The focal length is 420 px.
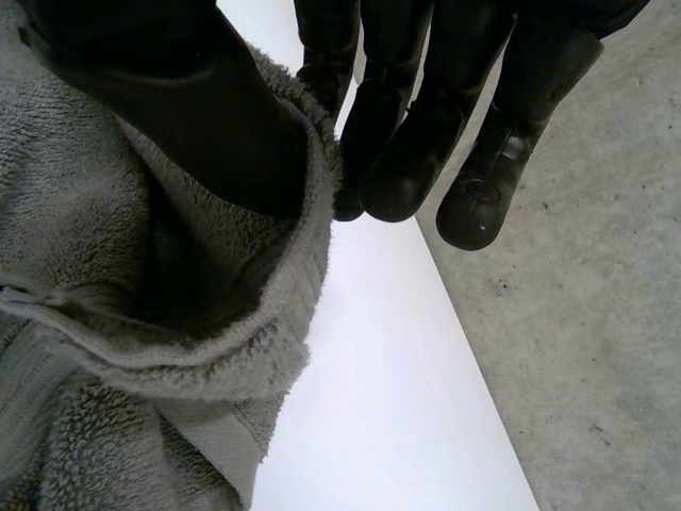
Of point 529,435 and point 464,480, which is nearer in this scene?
point 464,480

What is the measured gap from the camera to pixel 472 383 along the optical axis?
54.4 centimetres

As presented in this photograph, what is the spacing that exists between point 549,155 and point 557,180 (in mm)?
34

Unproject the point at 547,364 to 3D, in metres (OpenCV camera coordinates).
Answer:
(0.273, 0.146, 0.539)

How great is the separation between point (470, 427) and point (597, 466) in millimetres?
176

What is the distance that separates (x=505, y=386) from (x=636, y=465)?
6.32 inches

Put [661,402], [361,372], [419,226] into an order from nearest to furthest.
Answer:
[361,372], [661,402], [419,226]

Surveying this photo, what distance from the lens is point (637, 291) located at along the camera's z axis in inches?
19.15

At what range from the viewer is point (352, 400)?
1.081ft

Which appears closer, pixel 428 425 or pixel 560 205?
pixel 428 425

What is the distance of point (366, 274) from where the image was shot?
43.9cm

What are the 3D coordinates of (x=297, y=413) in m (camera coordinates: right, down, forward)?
(-0.026, 0.107, 0.278)

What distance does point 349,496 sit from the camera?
11.12 inches

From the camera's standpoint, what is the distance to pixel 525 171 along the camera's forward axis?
1.817 feet

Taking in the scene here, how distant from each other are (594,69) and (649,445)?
1.482 feet

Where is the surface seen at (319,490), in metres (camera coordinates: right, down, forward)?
(-0.011, 0.151, 0.264)

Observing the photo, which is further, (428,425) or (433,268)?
(433,268)

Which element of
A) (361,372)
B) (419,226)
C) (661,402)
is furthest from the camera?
(419,226)

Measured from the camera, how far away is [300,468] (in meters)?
0.259

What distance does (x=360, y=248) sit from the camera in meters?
0.452

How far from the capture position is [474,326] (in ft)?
1.938

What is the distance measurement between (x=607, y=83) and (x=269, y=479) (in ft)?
1.843

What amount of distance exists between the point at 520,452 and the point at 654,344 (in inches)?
8.52
